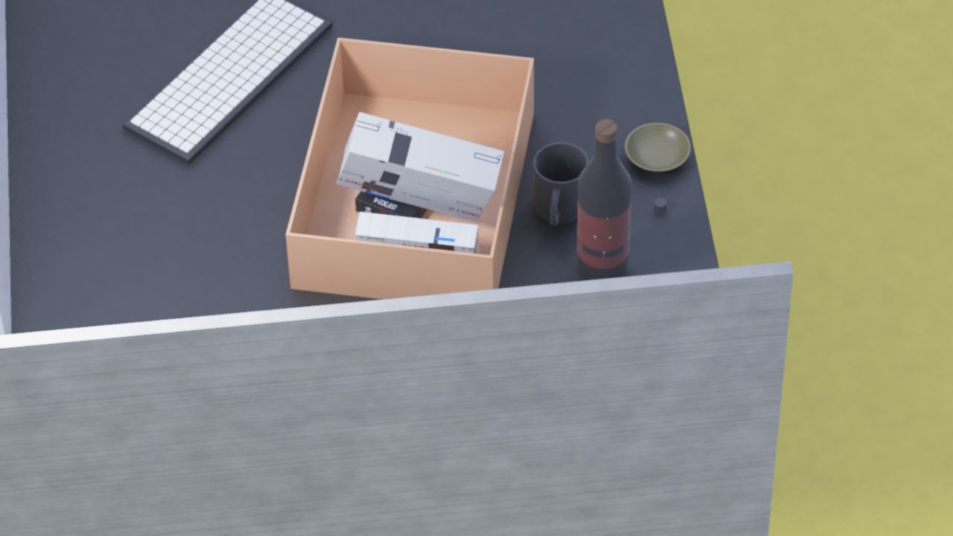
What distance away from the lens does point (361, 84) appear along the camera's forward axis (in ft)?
15.911

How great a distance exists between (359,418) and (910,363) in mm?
1615

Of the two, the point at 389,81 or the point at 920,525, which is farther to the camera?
the point at 920,525

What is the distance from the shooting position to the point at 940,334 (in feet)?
18.156

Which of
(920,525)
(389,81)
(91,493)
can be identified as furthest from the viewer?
(920,525)

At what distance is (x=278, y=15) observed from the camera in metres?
4.964

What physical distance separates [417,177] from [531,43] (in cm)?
52.3

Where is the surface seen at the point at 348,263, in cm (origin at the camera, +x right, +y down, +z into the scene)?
(-18.5, -0.6, 455.8)

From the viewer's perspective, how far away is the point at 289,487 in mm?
4256

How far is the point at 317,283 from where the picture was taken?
181.19 inches

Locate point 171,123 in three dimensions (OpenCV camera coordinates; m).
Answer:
(-0.465, -0.220, 4.818)

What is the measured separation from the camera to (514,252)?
4660 mm

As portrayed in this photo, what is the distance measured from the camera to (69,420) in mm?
4094

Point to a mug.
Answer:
(558,182)

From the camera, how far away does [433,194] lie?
455.7cm

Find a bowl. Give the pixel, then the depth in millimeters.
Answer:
[657,147], 4788 millimeters

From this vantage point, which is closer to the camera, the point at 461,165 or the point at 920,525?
the point at 461,165

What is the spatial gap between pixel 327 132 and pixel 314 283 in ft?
0.918

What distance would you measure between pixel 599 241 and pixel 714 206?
1224 mm
